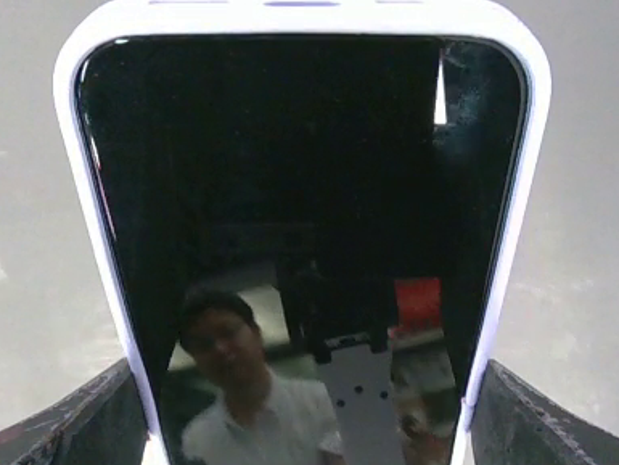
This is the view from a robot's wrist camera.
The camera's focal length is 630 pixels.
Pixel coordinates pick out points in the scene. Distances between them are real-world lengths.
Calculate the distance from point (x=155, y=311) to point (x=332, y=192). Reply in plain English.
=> Estimated: 0.043 metres.
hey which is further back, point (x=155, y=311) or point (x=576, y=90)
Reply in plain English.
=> Point (x=576, y=90), it's more distant.
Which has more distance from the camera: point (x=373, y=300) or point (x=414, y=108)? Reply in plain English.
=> Point (x=373, y=300) is more distant.
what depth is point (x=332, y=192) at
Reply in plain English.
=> It's 0.107 metres away.
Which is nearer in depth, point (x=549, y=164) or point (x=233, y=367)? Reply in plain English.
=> Point (x=233, y=367) is in front.
